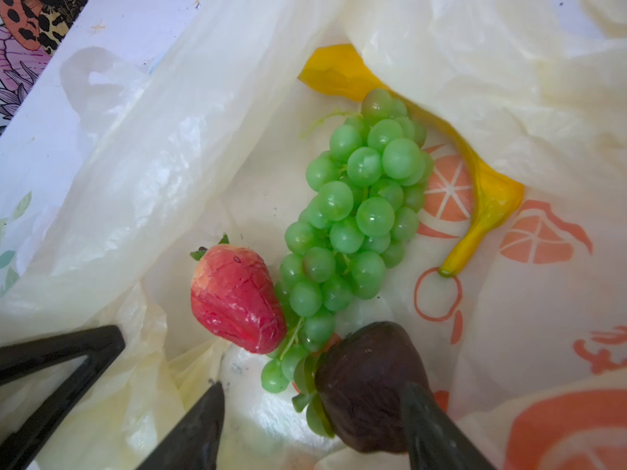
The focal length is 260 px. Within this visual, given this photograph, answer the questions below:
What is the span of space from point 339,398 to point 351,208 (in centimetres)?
8.4

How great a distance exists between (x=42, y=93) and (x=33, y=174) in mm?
106

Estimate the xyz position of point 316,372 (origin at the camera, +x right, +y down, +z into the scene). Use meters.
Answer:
(0.002, 0.066, 0.131)

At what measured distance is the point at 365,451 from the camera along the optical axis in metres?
0.11

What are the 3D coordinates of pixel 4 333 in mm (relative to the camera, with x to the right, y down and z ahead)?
(-127, 37, 106)

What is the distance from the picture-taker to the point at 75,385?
4.74 inches

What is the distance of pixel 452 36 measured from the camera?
0.09 meters

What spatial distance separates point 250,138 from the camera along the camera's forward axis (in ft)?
0.36

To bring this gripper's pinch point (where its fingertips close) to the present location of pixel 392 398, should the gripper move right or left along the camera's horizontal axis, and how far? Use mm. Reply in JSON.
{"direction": "right", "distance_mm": 34}

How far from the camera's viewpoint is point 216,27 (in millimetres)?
94

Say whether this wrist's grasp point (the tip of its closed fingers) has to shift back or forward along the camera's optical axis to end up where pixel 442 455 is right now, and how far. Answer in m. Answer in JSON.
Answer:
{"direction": "back", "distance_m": 0.029}

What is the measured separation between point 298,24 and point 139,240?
0.323 ft

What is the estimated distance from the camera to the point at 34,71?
38.1cm

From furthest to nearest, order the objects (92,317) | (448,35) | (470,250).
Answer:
(470,250) > (92,317) > (448,35)

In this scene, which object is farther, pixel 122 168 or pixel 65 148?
pixel 65 148

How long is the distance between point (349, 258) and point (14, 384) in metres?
0.16

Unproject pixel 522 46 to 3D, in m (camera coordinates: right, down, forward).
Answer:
(0.065, -0.055, 0.085)

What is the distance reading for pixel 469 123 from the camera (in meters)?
0.11

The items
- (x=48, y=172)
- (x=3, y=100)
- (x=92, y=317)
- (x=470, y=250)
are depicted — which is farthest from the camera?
(x=3, y=100)

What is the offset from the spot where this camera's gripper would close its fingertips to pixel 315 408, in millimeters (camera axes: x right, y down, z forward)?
(2, 27, 38)

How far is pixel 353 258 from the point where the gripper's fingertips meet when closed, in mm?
71

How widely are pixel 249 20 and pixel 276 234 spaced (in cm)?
12.8

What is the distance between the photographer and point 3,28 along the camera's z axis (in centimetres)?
34.8

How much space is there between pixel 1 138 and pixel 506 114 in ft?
1.61

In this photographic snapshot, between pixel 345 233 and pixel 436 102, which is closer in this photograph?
pixel 436 102

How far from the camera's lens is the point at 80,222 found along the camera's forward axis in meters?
0.11

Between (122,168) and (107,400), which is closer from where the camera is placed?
(122,168)
